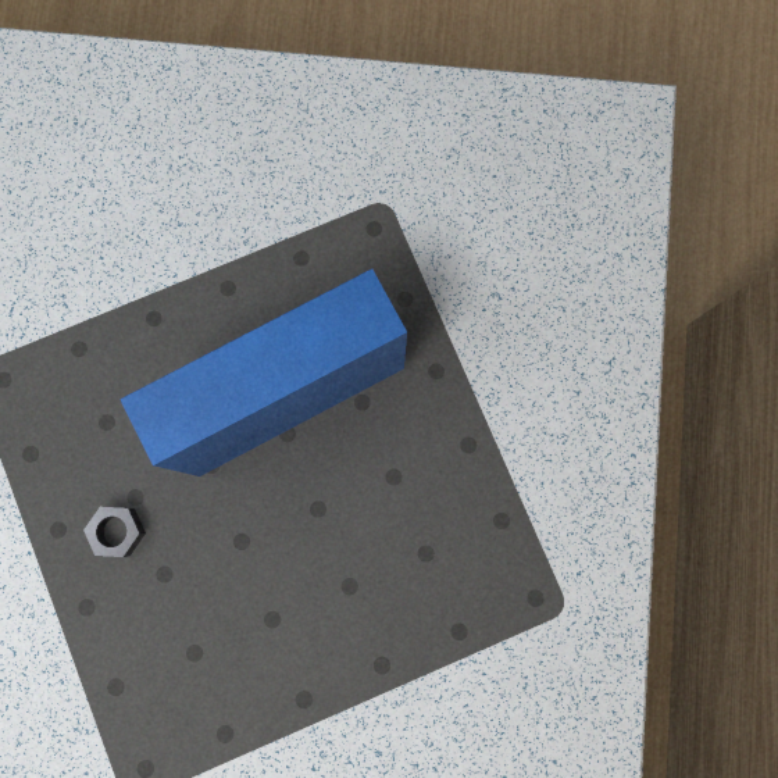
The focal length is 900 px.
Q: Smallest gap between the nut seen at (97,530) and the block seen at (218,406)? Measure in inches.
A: 1.9
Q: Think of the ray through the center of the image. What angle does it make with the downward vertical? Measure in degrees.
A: 8
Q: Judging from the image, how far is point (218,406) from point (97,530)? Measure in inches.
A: 6.5
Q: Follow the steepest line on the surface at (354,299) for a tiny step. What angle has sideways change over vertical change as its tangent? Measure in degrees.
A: 90
